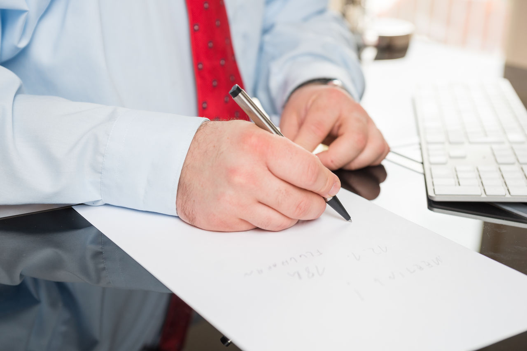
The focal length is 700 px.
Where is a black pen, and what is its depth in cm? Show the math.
Location: (272, 129)
Edges: (233, 86), (350, 221)
Apparent span = sqrt((350 - 233)^2 + (221 - 86)^2) = 179 px
Physical span ≈ 13.0 cm
Distance from the camera = focal length * physical span / apparent span = 700 * 13.0 / 179 = 50.8 cm
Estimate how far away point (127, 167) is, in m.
0.546
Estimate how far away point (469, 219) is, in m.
0.545
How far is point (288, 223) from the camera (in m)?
0.524
